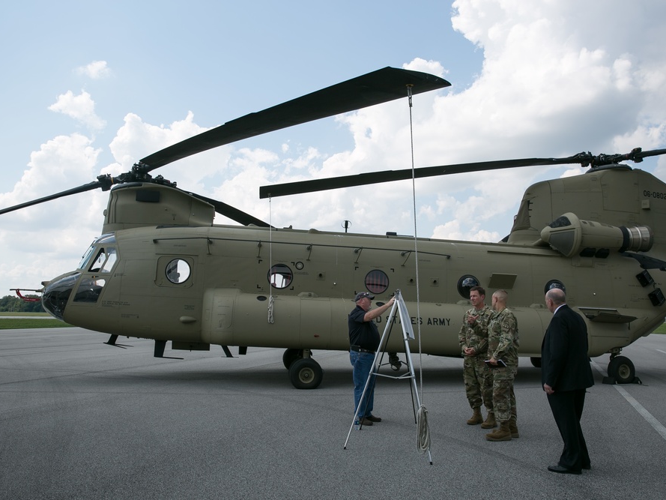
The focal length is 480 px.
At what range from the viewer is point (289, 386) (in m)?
9.65

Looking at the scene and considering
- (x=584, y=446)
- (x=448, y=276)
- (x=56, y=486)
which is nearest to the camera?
(x=56, y=486)

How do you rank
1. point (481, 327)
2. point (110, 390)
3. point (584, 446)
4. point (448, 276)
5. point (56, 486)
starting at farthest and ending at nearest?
1. point (448, 276)
2. point (110, 390)
3. point (481, 327)
4. point (584, 446)
5. point (56, 486)

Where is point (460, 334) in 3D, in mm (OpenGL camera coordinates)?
(1786, -1188, -6821)

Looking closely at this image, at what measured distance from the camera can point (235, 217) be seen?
12783 mm

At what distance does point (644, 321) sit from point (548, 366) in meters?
8.77

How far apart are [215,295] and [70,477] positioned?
20.0 ft

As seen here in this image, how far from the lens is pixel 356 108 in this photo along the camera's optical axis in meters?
7.48

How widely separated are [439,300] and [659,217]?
6789 mm

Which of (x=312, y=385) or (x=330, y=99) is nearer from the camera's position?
(x=330, y=99)

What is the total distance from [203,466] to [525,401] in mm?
5914

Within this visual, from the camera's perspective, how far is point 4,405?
694 cm

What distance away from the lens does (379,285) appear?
36.2 ft

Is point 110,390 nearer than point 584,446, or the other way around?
point 584,446

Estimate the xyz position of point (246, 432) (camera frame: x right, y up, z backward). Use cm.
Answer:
(-103, -218, -578)

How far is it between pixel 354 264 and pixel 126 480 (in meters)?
7.43

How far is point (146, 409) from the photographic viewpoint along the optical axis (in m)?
6.94

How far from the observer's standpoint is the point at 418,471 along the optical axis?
4.47 metres

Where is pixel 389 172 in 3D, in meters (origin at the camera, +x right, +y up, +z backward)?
(1.20, 1.64, -10.35)

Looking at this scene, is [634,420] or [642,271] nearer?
[634,420]

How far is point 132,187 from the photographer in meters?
11.3

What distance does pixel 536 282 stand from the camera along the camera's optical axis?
11684 millimetres

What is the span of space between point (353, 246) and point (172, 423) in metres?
5.99
